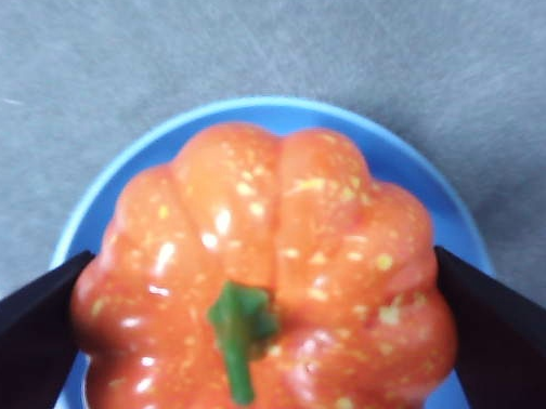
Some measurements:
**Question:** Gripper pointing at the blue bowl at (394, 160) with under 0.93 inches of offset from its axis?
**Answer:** no

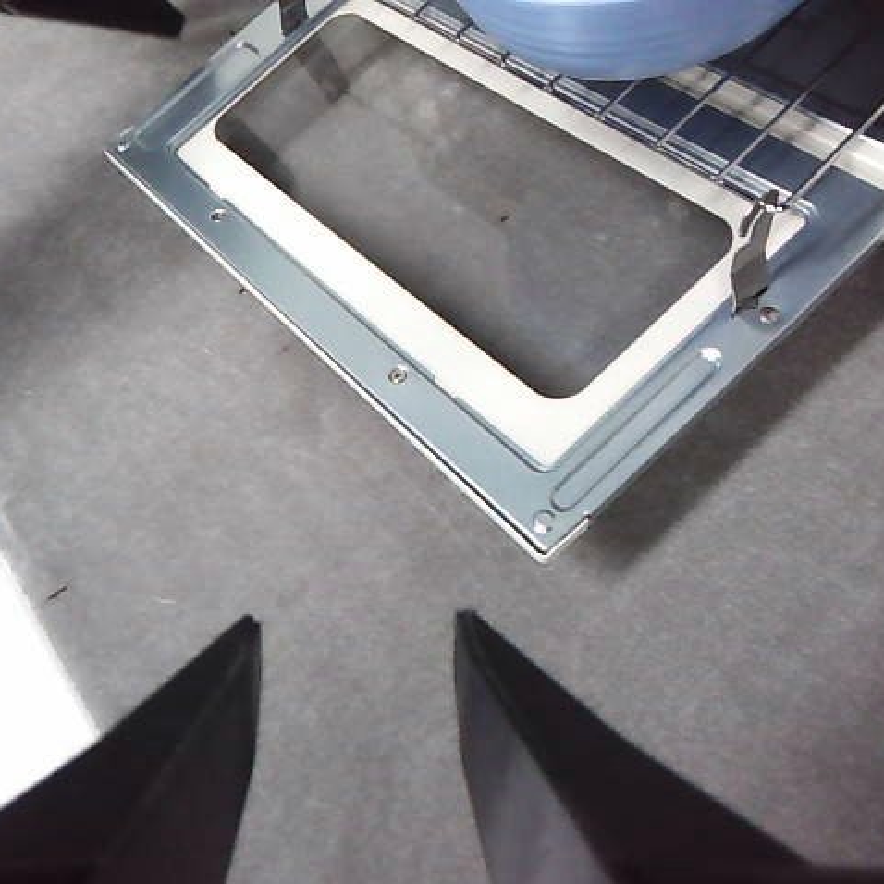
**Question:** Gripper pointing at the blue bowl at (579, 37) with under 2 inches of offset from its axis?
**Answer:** no

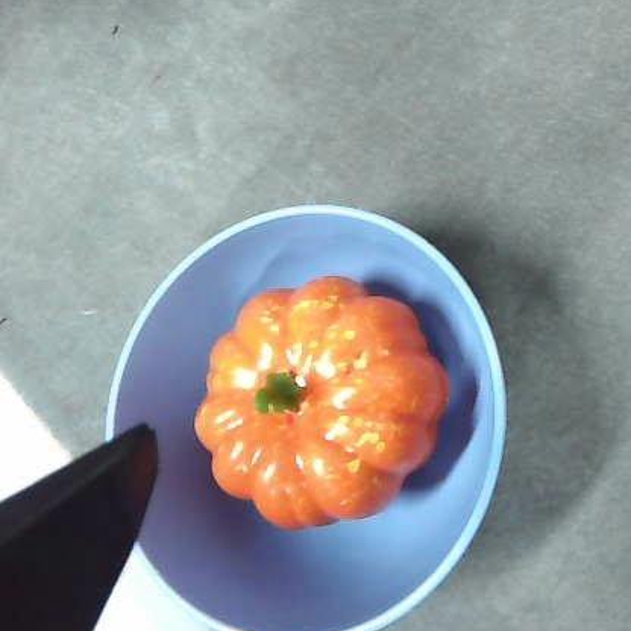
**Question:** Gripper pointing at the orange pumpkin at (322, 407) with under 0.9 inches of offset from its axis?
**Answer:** no

